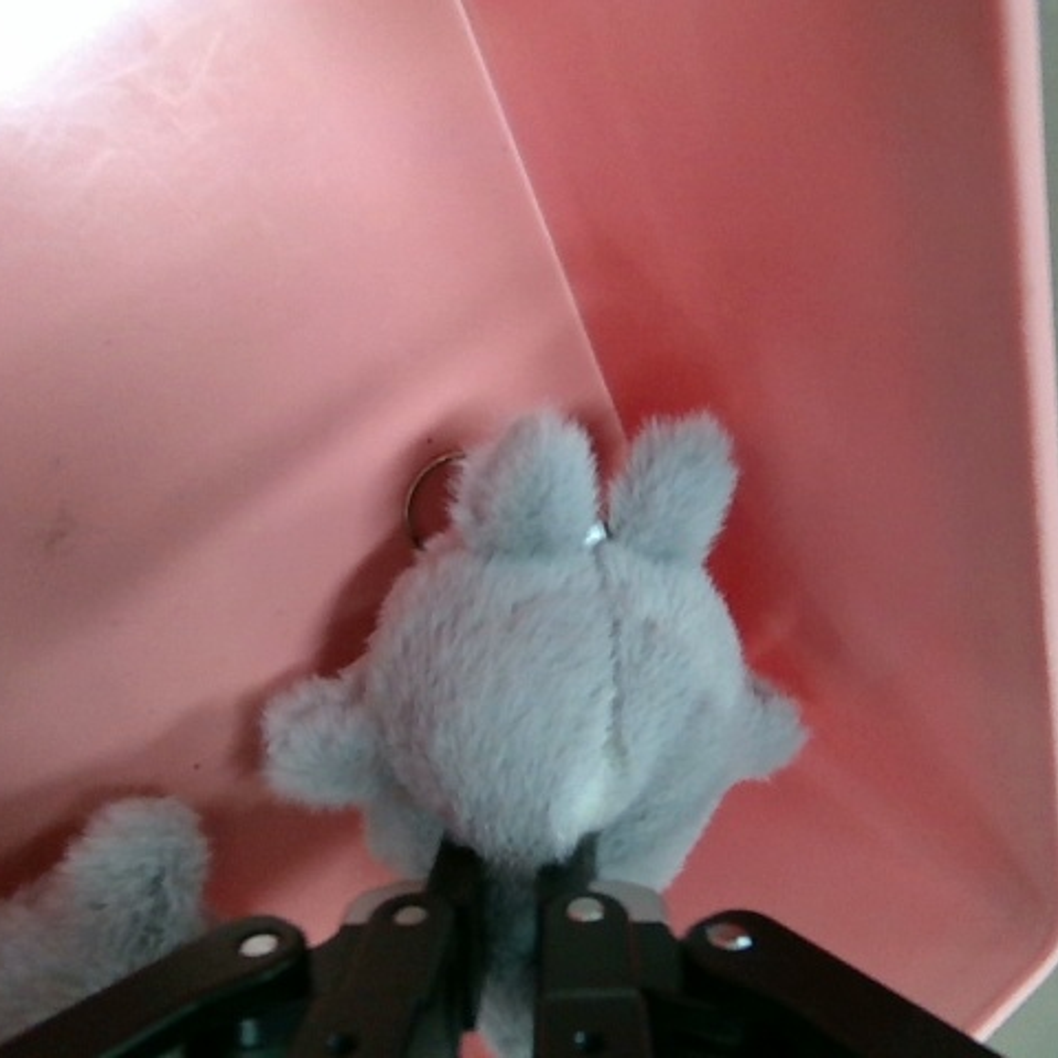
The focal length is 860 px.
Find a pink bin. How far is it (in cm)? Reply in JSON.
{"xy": [239, 258], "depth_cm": 14.1}
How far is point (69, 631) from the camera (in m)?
0.15
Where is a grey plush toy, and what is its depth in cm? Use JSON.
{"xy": [552, 688], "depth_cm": 13.0}
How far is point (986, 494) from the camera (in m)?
0.12
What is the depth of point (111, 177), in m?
0.13
